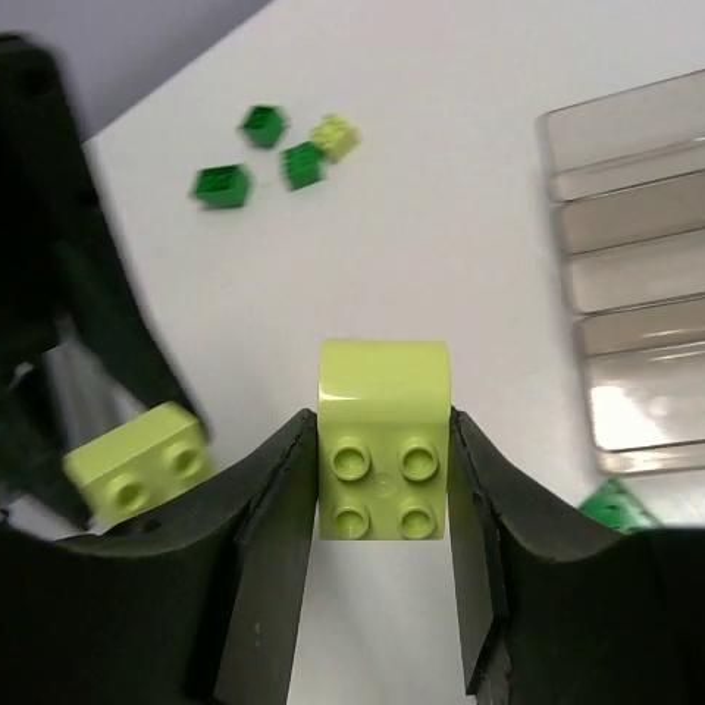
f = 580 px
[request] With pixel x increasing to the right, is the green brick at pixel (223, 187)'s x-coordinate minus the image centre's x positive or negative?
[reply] Negative
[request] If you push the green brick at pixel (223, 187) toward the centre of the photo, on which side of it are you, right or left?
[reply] Left
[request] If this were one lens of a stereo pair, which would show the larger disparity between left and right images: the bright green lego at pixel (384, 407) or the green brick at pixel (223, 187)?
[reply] The bright green lego
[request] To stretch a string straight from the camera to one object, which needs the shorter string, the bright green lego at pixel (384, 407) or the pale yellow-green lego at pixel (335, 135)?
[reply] The bright green lego
